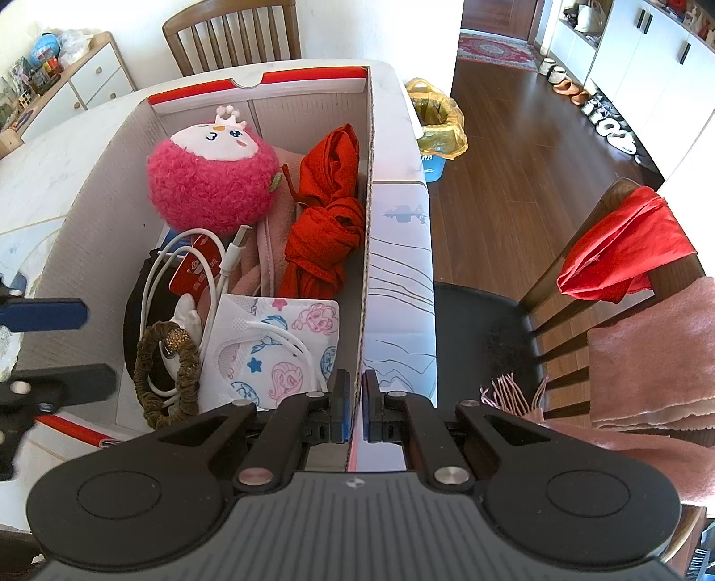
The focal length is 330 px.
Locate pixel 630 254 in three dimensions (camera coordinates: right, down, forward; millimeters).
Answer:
(320, -51, 286)

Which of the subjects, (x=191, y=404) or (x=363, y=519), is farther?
(x=191, y=404)

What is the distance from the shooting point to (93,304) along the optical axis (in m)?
0.197

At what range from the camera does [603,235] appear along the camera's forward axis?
31.1 cm

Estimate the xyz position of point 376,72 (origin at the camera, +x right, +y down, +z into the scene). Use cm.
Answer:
(1.7, -17.4, 21.5)

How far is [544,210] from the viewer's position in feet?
3.842

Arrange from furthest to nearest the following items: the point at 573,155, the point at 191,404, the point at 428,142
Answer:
the point at 573,155 → the point at 428,142 → the point at 191,404

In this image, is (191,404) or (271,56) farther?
(271,56)

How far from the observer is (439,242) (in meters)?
1.121

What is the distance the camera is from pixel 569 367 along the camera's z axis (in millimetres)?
824

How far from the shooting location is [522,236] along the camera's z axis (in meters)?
1.121

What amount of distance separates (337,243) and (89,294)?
7.49 inches

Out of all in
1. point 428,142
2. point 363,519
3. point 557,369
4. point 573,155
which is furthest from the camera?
point 573,155

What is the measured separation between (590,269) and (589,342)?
3.84 inches

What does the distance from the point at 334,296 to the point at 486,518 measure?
0.576ft

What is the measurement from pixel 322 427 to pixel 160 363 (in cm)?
15.8

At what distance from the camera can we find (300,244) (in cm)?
19.1

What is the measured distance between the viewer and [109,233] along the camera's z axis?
21.2 centimetres

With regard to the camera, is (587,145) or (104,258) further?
(587,145)

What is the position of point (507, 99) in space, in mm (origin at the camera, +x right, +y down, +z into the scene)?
(878, -1141, 1516)

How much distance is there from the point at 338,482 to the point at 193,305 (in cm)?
16.8

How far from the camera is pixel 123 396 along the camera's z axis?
21.8cm

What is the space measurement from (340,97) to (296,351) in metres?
0.204
